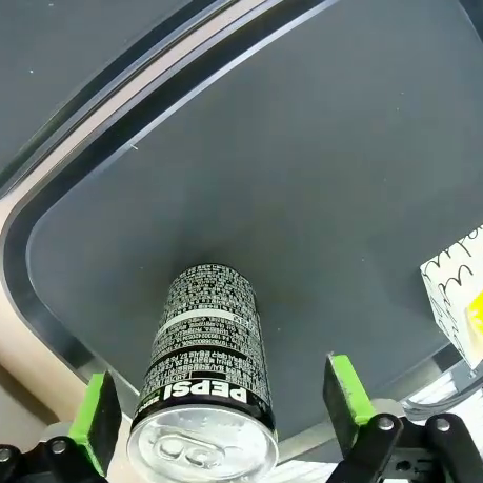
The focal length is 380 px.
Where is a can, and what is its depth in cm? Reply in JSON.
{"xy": [203, 436], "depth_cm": 11.5}
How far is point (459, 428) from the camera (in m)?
0.079
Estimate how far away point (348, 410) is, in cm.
10.2
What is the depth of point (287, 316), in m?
0.229
